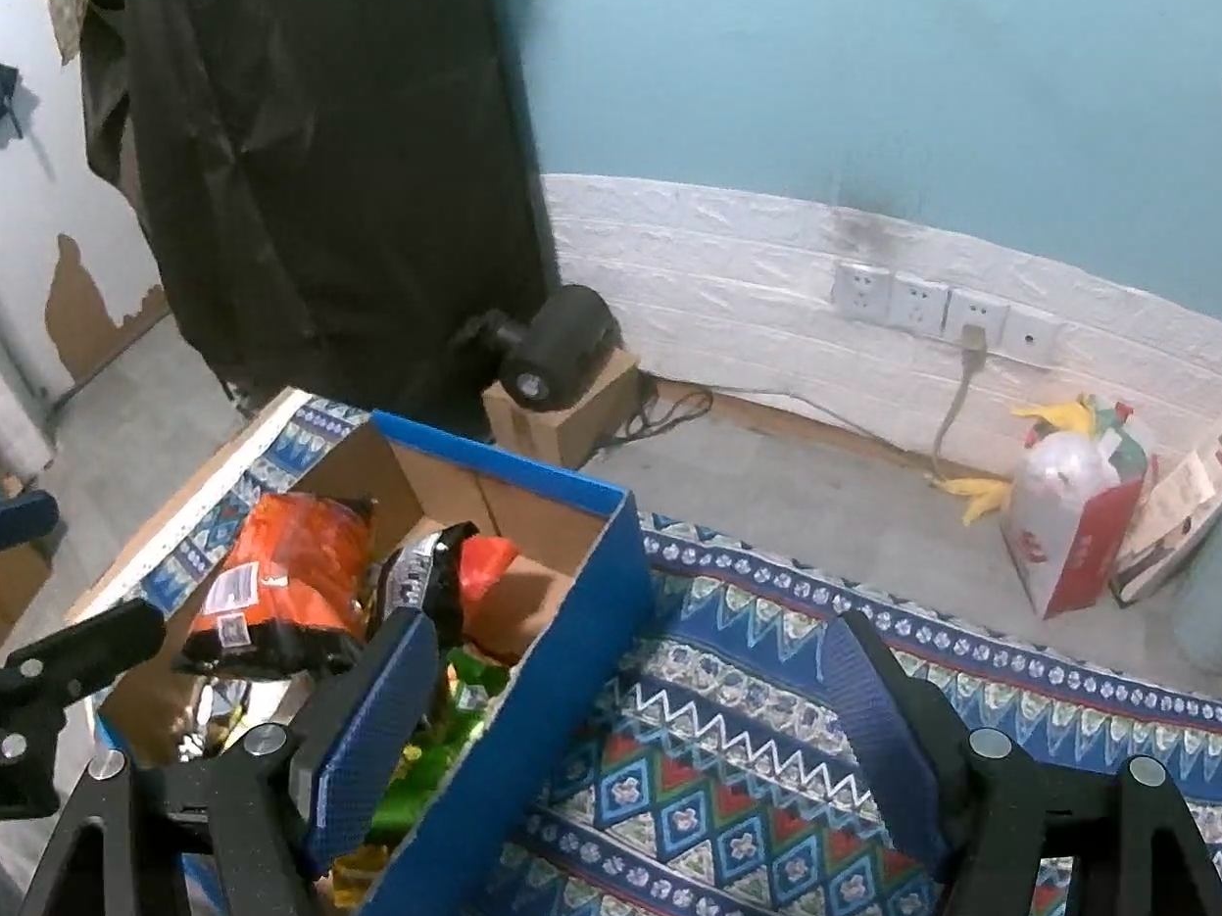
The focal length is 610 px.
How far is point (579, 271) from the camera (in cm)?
104.8
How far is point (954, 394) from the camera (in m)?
0.826
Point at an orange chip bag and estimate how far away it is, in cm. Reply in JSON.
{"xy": [277, 609], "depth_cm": 23.2}
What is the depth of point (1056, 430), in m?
0.635
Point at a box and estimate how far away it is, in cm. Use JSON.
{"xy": [561, 437], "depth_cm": 96.8}
